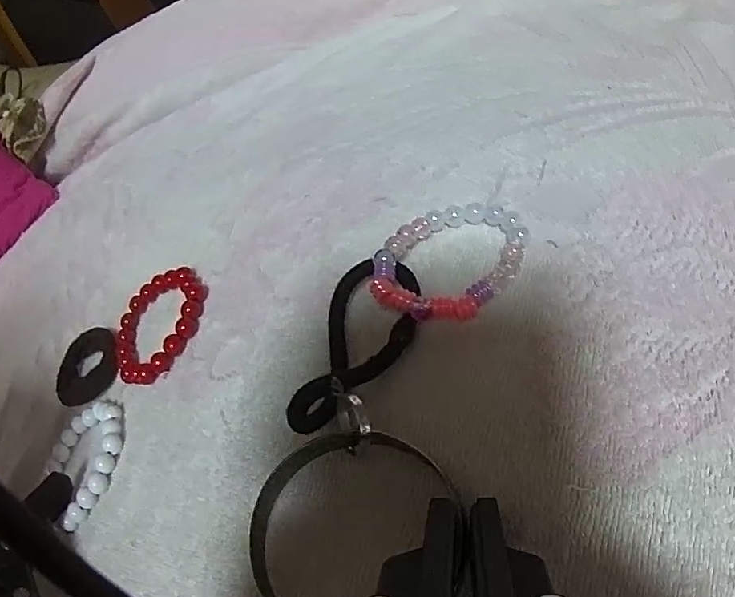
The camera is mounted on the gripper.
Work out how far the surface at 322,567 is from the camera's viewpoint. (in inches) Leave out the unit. 4.8
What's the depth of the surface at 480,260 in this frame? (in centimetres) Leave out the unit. 16.9
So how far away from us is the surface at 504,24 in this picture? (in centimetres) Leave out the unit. 31.0
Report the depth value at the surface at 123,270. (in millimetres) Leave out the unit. 269
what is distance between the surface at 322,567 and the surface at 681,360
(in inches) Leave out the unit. 4.7
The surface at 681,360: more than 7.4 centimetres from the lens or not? Yes
